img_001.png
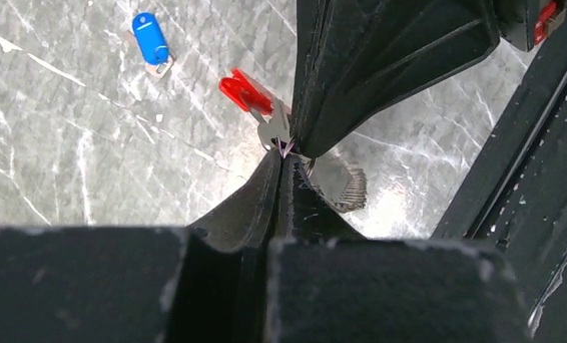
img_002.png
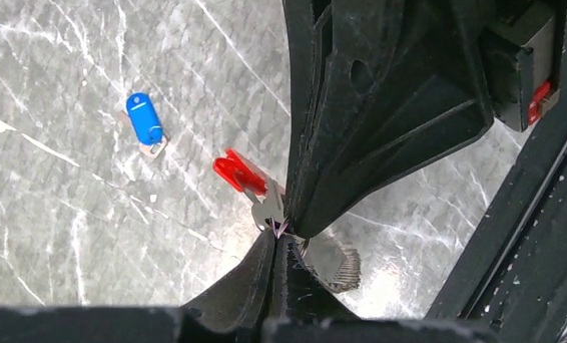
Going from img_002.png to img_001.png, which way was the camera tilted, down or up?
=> down
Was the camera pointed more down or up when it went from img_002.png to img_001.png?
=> down
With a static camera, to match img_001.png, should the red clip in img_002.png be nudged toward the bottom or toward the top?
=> toward the top
